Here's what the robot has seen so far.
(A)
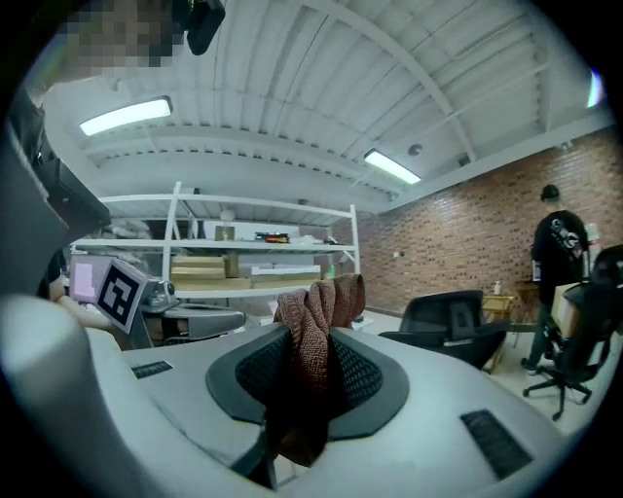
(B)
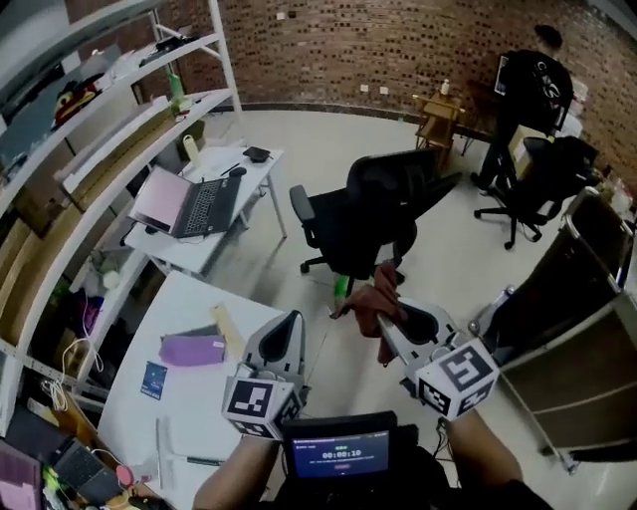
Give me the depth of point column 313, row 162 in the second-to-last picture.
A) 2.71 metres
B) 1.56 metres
A) 2.71 metres
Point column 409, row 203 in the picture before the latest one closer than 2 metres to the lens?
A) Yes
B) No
B) No
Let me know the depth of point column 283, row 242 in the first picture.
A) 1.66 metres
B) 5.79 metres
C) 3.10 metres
A) 1.66 metres
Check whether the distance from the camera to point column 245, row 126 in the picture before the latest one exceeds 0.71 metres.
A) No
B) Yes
B) Yes
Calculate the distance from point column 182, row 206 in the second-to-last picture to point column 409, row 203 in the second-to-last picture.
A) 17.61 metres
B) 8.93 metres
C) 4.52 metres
C) 4.52 metres
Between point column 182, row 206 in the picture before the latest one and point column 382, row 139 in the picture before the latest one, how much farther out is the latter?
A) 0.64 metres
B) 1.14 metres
A) 0.64 metres
